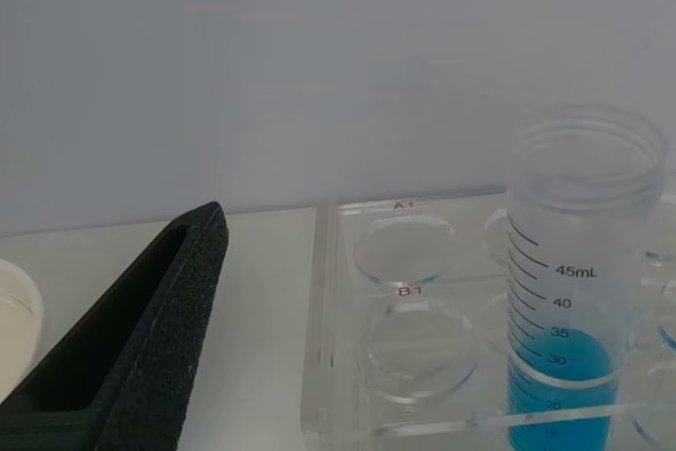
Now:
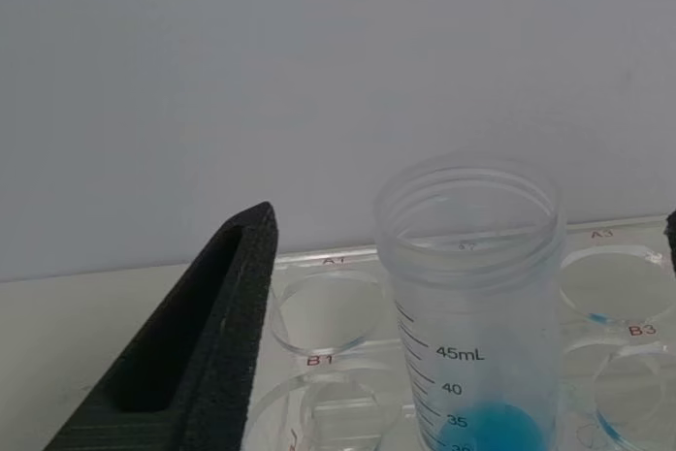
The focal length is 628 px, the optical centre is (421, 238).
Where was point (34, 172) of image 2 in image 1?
[70, 124]
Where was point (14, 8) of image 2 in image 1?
out of view
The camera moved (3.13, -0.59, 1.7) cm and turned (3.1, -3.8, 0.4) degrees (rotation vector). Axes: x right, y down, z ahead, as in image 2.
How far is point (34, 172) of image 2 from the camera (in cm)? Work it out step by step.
In image 1: (70, 124)
Lens distortion: small
Without the rotation = (70, 124) rotated by (-3.1, 3.8, -0.4) degrees = (125, 164)
Disparity in x = 125 - 34 = 91 px
Pixels from centre = 125 - 421 = -296 px
Depth = (focal length * move right - pixels from centre * move ahead) / disparity = (628 * 3.13 - (-296) * 1.7) / 91 = (1965.64 - (-503.2)) / 91 = 2468.84 / 91 = 27.1 cm
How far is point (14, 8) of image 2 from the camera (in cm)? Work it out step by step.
In image 1: out of view, so can't triangulate
Depth by eye ~ 22.8 cm
